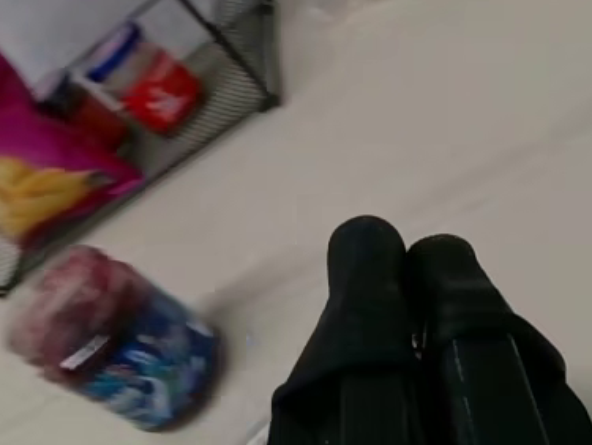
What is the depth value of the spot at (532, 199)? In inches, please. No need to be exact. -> ~9 inches
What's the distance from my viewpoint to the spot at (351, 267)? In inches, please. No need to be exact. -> ~3 inches
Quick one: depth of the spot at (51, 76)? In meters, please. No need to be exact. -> ~0.55 meters
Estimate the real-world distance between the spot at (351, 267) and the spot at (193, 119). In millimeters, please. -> ~439 millimeters
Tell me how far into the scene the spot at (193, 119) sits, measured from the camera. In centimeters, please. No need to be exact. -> ~51 centimeters
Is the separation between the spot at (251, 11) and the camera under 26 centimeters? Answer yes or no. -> No
